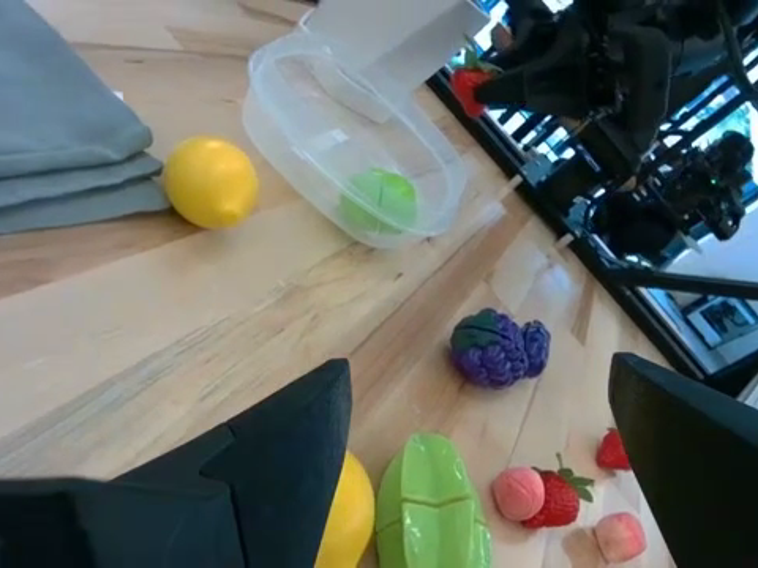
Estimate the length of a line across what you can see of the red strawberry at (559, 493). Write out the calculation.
True span ≈ 4.1 cm
Opposite edges: (532, 528), (574, 474)
Apparent span = √((574 − 532)² + (528 − 474)²) = 68 px
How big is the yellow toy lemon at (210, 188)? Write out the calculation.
True span ≈ 4.4 cm
Opposite edges: (210, 138), (210, 227)
Apparent span = 227 − 138 = 89 px
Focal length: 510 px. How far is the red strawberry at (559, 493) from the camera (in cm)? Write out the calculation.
Distance from the camera = focal length × true span ÷ apparent span = 510 × 4.1 ÷ 68 = 30.8 cm
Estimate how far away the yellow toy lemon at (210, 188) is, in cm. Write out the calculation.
Distance from the camera = focal length × true span ÷ apparent span = 510 × 4.4 ÷ 89 = 25.2 cm
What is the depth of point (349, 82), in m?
0.46
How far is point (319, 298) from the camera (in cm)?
29.6
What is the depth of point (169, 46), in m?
0.34
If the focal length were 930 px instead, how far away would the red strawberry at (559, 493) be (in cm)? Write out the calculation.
Distance from the camera = focal length × true span ÷ apparent span = 930 × 4.1 ÷ 68 = 56.1 cm
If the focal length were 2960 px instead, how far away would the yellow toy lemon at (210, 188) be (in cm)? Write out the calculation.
Distance from the camera = focal length × true span ÷ apparent span = 2960 × 4.4 ÷ 89 = 146.3 cm
